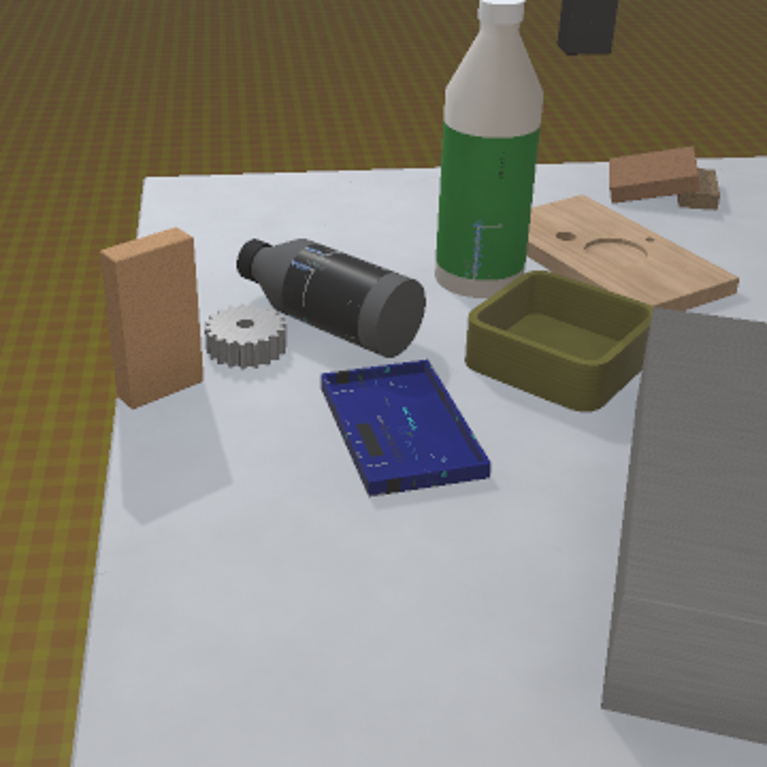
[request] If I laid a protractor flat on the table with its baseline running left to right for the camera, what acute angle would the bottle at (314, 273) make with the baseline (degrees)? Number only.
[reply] 38
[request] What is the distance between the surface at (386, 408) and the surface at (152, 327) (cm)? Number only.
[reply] 15.4
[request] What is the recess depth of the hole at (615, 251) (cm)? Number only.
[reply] 0.4
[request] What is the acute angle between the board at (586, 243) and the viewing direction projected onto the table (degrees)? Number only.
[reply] 33
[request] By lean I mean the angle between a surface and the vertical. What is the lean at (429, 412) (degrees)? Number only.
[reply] 90
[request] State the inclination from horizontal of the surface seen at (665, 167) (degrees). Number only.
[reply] 14
